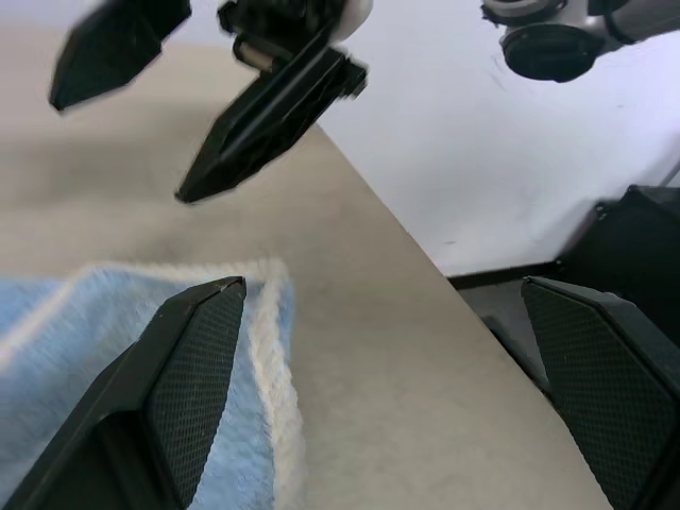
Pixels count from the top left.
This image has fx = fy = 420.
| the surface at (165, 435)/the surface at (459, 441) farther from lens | surface at (459, 441) |
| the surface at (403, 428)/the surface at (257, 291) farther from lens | surface at (257, 291) |
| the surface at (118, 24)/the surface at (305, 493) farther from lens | surface at (118, 24) |
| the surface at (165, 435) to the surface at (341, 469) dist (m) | 0.103 |
